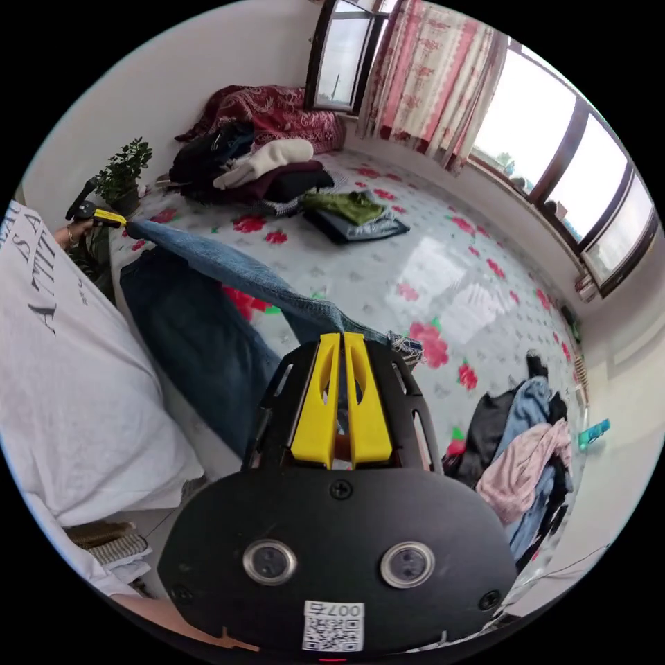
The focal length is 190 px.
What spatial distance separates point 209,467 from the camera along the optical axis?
0.293 m

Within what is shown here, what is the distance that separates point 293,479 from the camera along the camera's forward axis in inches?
1.84

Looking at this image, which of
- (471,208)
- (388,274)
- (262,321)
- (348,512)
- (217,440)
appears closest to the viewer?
(348,512)

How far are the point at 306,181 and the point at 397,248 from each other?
47.1 cm

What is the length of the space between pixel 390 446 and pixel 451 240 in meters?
1.068

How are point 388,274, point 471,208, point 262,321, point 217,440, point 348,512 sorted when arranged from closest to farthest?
point 348,512
point 217,440
point 262,321
point 388,274
point 471,208

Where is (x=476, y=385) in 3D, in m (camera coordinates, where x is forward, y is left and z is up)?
(0.470, -0.415, -0.136)

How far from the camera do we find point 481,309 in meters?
0.613

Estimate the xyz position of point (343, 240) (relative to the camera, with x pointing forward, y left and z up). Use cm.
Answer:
(59.8, -3.0, 32.8)

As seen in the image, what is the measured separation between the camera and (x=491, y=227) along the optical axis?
102.3 centimetres

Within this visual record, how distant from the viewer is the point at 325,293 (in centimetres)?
52.1

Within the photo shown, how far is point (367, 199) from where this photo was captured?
2.107 feet

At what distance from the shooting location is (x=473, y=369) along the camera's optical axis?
0.492 m

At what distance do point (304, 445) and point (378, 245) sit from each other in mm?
728

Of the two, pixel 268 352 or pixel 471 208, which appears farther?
pixel 471 208

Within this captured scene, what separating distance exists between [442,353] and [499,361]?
0.894 feet

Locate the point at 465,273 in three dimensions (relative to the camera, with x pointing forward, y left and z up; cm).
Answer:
(69.3, -56.3, 27.7)

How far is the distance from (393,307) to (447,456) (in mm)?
421

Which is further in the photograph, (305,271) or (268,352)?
(305,271)

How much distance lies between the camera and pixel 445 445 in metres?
0.386

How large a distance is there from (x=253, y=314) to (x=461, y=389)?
23.00 inches

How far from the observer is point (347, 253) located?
2.003ft
